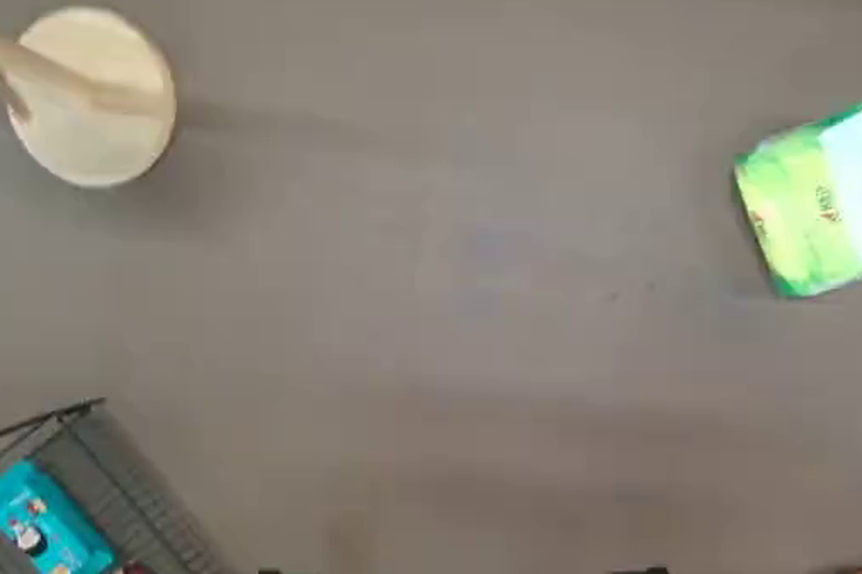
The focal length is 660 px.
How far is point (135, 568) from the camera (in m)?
0.629
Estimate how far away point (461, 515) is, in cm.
62.4
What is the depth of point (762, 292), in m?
0.586
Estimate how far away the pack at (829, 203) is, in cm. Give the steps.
Physical size ≈ 12.9 cm
Edge pixels: (801, 127), (858, 279)
Apparent size = sqrt((858 - 801)^2 + (279 - 127)^2) = 162 px
Distance from the camera = focal length * physical size / apparent size = 660 * 12.9 / 162 = 52.6 cm
